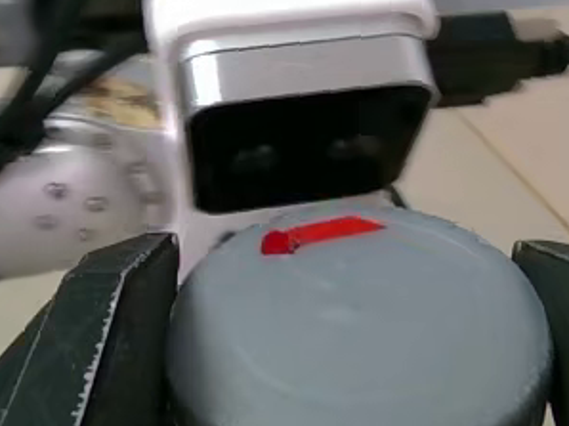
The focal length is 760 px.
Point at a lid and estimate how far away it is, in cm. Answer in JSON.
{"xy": [361, 360], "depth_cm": 8.2}
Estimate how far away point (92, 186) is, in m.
0.232
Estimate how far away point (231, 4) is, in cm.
12.7
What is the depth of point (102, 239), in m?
0.243
